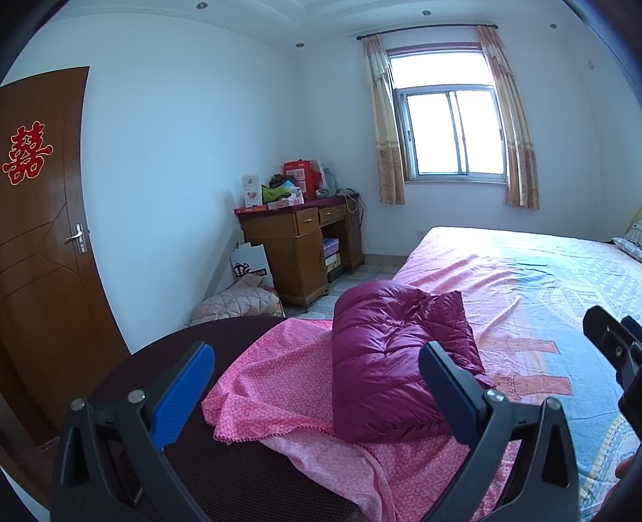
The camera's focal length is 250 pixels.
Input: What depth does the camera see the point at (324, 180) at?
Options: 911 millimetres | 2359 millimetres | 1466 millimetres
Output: 2359 millimetres
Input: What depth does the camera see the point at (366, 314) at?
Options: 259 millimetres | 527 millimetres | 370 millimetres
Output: 370 millimetres
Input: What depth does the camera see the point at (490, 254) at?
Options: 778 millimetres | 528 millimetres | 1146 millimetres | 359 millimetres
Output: 778 millimetres
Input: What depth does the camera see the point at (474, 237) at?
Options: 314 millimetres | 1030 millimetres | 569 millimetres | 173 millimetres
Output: 1030 millimetres
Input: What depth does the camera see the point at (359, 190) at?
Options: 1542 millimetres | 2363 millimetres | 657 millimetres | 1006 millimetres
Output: 2363 millimetres
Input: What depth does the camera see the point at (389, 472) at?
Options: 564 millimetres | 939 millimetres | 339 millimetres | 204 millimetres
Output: 204 millimetres
